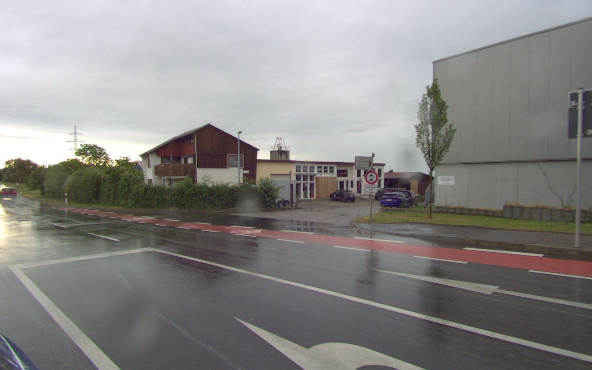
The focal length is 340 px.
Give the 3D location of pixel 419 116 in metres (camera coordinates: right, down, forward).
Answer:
(6.24, -3.38, 17.46)

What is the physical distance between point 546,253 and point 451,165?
1866 cm

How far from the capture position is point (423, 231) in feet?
35.6

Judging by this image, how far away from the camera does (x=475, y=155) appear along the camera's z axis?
76.7ft

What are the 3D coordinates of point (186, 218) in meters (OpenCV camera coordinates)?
(-8.58, 2.50, 26.16)

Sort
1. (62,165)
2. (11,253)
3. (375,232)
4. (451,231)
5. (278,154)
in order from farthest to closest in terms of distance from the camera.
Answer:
(278,154), (62,165), (375,232), (451,231), (11,253)

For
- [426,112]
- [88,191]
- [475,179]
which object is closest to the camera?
[426,112]

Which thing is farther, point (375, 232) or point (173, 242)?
point (173, 242)

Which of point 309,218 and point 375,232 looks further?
point 309,218

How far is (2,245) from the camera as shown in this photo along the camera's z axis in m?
9.08

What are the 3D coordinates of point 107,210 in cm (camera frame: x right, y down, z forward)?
(-1544, 204, 2732)

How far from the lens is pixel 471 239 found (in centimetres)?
871

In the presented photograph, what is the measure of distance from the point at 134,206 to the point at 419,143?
21.7m

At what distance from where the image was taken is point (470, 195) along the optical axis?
23.8m

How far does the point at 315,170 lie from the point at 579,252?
38681 millimetres

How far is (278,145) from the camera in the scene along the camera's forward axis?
239ft

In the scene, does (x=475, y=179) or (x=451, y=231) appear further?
(x=475, y=179)

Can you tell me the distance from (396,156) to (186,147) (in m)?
32.3

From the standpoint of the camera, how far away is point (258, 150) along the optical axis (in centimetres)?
3992

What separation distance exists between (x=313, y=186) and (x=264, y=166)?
7820 millimetres

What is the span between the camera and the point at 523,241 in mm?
7918

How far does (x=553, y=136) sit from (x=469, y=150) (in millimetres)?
4651

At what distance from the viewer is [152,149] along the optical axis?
44.7 m
